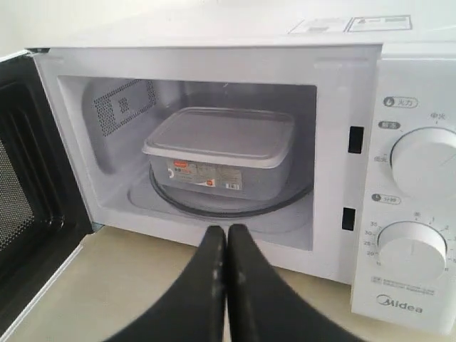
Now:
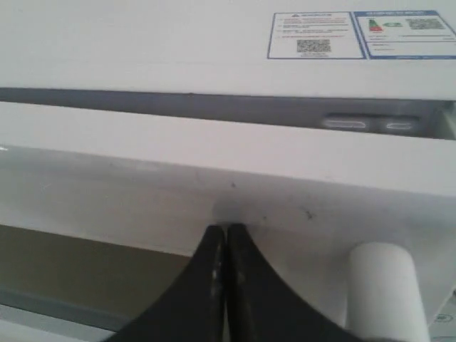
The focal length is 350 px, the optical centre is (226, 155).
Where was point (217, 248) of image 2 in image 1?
on the gripper
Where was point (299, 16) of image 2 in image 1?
[318, 20]
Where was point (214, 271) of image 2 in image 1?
on the gripper
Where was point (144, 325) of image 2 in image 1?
on the gripper
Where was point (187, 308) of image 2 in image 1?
on the gripper
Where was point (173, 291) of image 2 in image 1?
on the gripper
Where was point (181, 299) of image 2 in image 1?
on the gripper
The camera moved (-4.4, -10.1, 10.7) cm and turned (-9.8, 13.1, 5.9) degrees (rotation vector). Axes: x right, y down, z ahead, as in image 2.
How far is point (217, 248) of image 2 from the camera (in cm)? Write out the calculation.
Same point in image 1: it moves with the camera, so can't triangulate
Depth by eye ≈ 9.8 cm
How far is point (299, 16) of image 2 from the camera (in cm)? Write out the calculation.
Same point in image 1: (318, 20)
Lens distortion: small
Corrected for the turn = (318, 20) rotated by (9.8, -13.1, -5.9) degrees = (222, -54)
Shift in x = 222 - 299 = -77 px
Pixels from centre = 222 - 226 = -4 px
Depth = (focal length · move right - pixels from centre · move ahead) / shift = (350 · (-4.4) - (-4) · 10.7) / (-77) = (-1540 - (-42.8)) / (-77) = -1497.2 / (-77) = 19.4 cm
